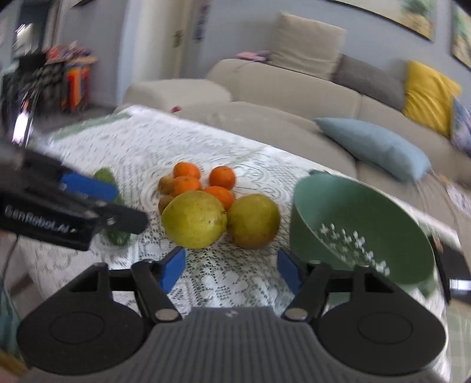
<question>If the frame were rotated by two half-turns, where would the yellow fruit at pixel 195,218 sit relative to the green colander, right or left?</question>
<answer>left</answer>
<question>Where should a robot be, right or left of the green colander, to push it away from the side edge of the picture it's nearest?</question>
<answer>right</answer>
